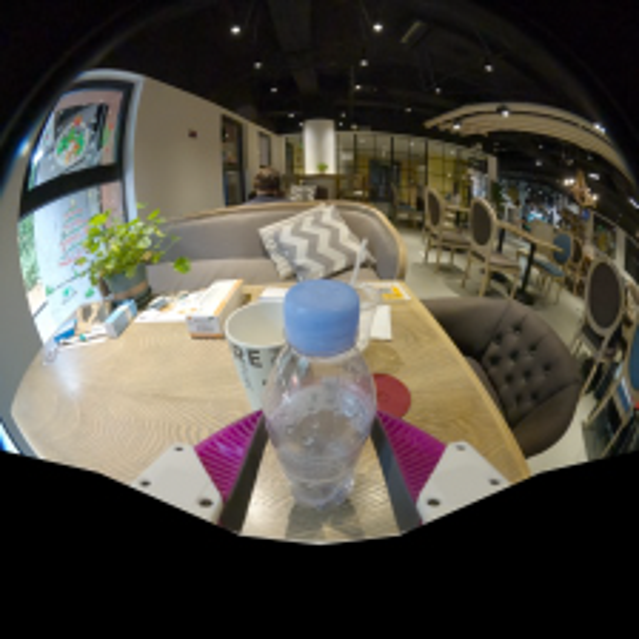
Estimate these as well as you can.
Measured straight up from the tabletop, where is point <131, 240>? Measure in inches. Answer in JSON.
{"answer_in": 7.6}
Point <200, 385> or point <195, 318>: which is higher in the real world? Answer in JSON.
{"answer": "point <195, 318>"}
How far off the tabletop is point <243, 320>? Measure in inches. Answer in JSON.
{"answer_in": 4.7}
